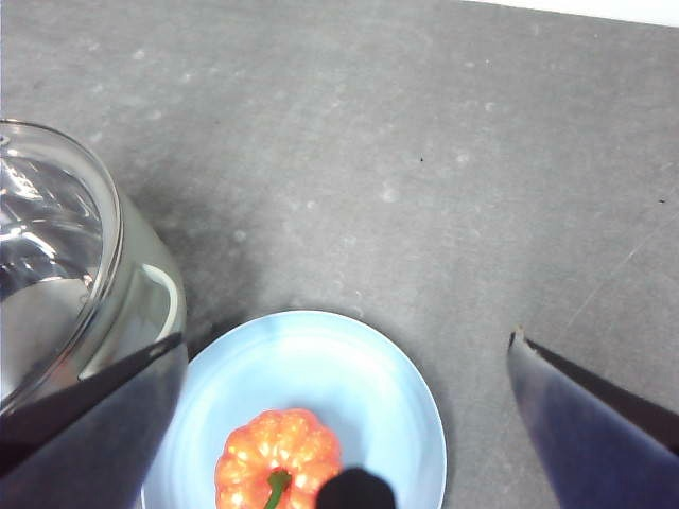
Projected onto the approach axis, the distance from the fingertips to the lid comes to 236 mm.
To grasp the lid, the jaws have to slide left.
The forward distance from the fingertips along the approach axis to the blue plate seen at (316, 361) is 197 mm.
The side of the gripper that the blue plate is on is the left.
